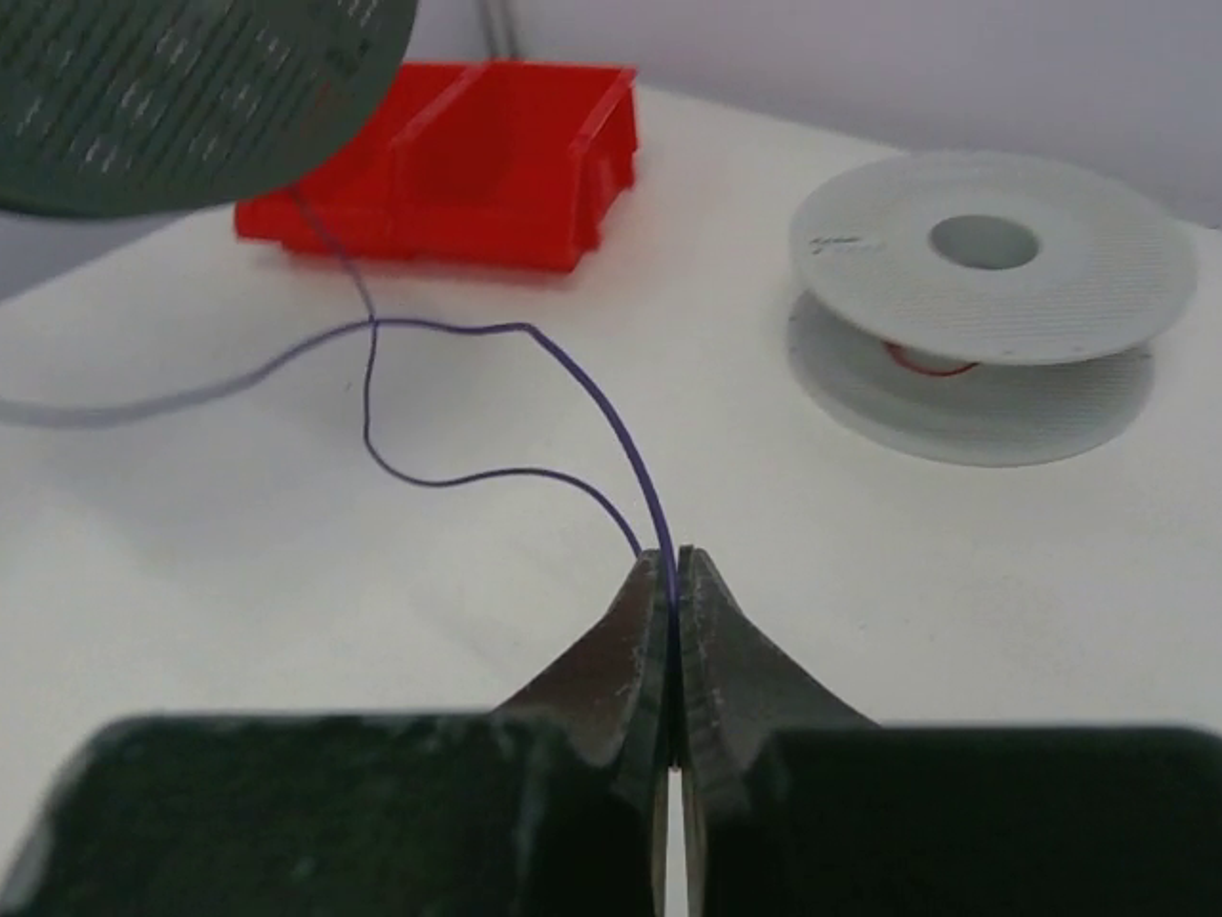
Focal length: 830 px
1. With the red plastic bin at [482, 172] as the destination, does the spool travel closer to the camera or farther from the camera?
farther
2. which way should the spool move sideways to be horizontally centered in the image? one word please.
left
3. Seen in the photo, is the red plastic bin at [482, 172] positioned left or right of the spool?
left
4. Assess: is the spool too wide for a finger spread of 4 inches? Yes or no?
yes
